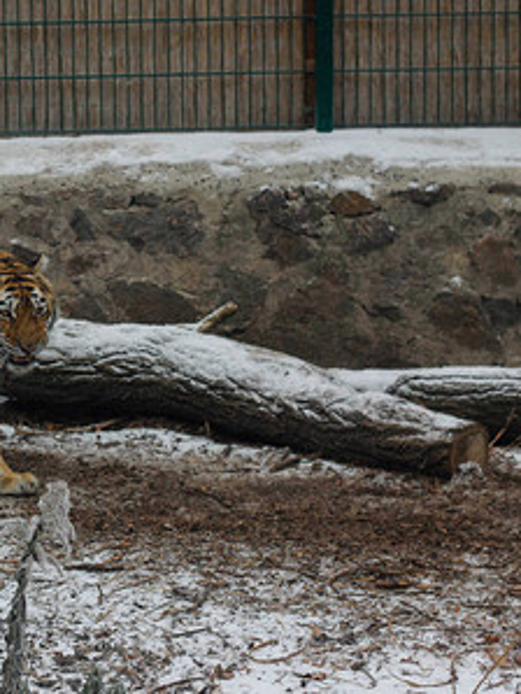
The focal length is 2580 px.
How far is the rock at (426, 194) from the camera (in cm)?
1393.0
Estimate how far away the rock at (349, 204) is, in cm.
1400.8
